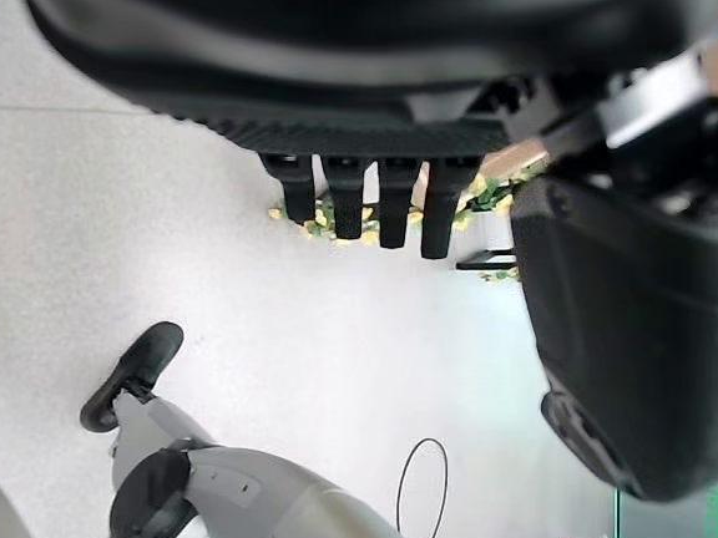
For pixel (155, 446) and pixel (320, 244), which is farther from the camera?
That would be pixel (320, 244).

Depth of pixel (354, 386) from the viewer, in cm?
Maybe 96.8 cm.

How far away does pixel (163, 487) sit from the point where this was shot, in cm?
About 31.8 cm from the camera.

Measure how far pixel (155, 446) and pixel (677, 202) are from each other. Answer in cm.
It's about 50.2 cm.

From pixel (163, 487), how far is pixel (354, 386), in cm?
Looks like 67.9 cm.

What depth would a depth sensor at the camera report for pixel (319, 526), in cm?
About 22.9 cm from the camera.

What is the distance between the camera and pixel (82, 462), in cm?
About 56.9 cm.

